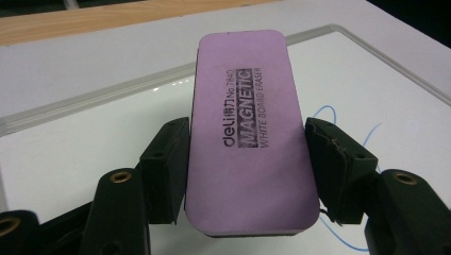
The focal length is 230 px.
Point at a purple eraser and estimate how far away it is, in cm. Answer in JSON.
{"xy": [252, 194], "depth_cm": 8.6}
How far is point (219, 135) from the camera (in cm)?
9.8
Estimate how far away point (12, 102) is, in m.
0.195
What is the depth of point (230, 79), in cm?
11.8
